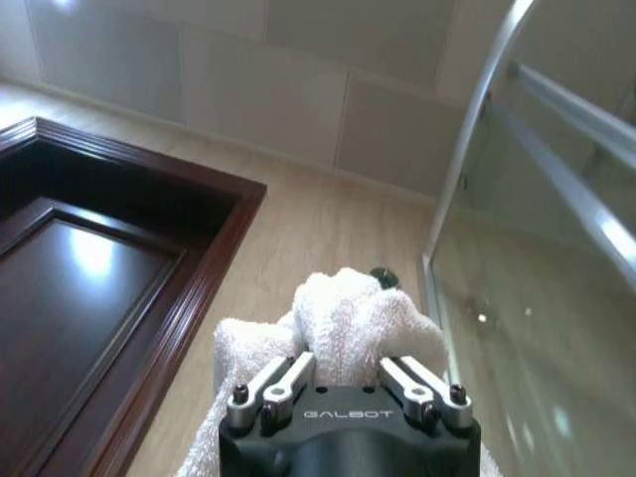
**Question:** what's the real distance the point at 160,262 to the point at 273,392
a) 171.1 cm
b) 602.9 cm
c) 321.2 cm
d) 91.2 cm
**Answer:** d

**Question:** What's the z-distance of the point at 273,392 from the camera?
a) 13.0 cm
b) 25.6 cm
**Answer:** a

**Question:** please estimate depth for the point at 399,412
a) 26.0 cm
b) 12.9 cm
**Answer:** b

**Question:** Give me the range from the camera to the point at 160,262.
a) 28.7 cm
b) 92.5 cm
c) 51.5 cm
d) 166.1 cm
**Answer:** b

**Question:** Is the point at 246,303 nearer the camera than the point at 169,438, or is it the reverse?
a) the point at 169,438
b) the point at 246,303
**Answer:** a

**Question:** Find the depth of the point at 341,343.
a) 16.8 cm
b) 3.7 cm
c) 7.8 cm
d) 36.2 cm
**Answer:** a

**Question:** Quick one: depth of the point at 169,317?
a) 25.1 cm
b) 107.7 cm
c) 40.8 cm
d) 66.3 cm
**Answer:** d

